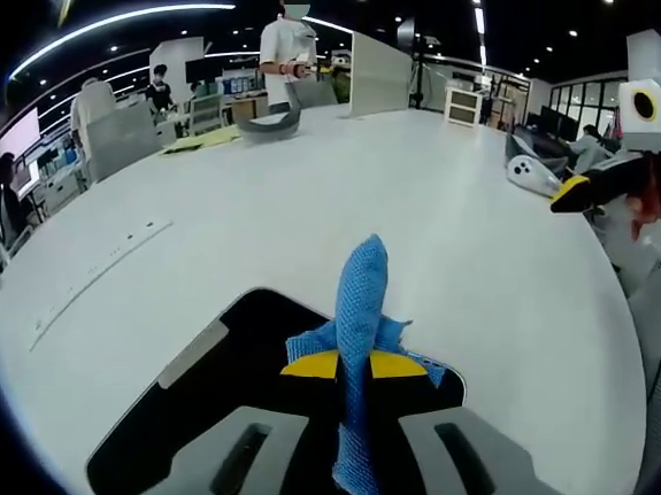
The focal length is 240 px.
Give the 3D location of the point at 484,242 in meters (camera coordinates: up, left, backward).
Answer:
(0.004, -0.159, -0.216)

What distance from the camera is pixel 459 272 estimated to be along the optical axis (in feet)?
0.608

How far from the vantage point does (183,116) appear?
7.565 feet

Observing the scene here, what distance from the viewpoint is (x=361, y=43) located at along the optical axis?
676mm

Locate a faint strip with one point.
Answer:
(98, 269)

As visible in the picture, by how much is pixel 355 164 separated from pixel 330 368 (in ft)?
1.171

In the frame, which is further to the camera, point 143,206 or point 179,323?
point 143,206

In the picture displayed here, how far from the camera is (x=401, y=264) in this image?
0.196 m

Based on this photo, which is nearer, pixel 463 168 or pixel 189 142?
pixel 463 168

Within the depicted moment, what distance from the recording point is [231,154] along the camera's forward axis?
47.5 cm

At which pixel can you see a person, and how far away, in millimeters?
(287, 43), 1001 millimeters

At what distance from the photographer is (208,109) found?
88.48 inches

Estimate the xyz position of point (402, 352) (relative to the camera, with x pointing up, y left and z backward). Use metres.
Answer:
(-0.058, -0.039, -0.122)

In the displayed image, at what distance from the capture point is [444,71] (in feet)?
14.853

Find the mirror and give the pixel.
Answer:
(246, 337)

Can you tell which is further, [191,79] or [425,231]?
[191,79]

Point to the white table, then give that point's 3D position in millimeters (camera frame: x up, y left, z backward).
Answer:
[310,205], at (49, 23, -277)

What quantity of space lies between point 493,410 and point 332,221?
219 mm

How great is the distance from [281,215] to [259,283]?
0.101 m

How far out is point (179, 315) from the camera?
0.155 m

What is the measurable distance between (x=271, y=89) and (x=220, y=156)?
98.6 cm

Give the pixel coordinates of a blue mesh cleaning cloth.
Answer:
(363, 296)
